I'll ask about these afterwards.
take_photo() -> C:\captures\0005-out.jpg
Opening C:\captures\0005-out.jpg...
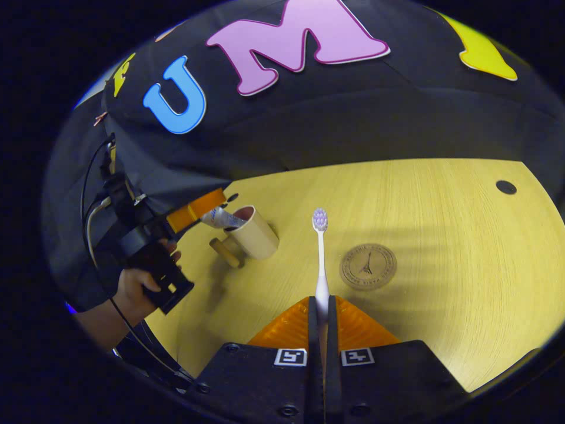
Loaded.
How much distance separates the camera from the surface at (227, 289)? 353 mm.
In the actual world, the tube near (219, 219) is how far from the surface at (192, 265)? 268 mm.
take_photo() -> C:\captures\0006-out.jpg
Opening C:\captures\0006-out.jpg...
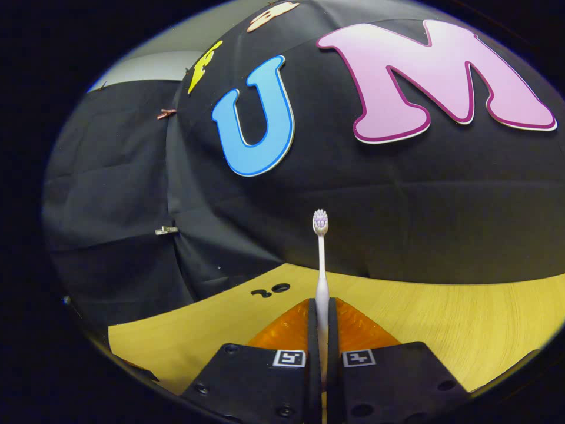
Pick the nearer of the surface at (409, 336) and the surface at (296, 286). The surface at (409, 336).
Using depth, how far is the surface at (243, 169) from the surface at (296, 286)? 379 mm.
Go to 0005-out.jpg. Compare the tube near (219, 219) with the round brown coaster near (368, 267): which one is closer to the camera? The round brown coaster.
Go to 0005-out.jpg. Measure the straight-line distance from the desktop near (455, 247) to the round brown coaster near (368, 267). 147 mm.
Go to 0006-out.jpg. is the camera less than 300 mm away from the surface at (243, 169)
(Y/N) N.
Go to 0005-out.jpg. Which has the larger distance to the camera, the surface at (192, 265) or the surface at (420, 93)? The surface at (192, 265).
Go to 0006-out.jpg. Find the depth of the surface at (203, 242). 727 mm.
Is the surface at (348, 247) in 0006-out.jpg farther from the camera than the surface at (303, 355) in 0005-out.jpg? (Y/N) Y.
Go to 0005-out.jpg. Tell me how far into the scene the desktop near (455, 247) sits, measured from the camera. 189 mm.
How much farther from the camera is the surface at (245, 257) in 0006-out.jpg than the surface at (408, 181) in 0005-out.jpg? 323 mm.
